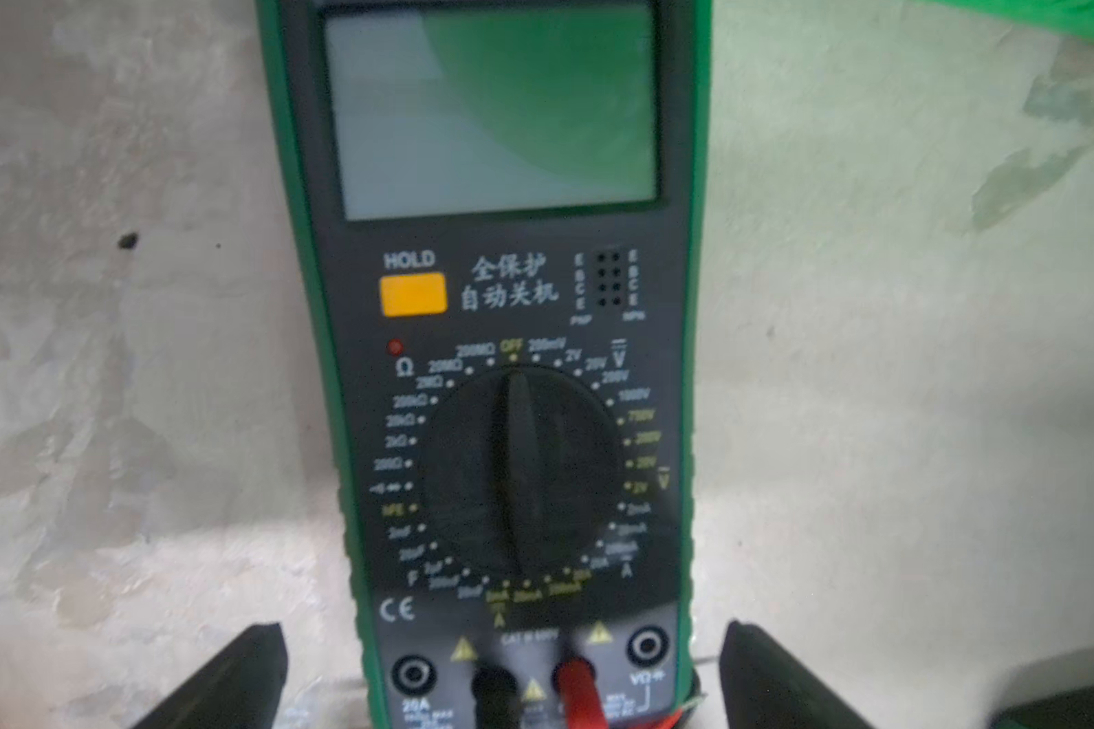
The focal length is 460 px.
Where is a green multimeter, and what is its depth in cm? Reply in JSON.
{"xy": [492, 118], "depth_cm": 8.5}
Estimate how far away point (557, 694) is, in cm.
10.7
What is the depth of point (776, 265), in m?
0.12
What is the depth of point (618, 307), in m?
0.09
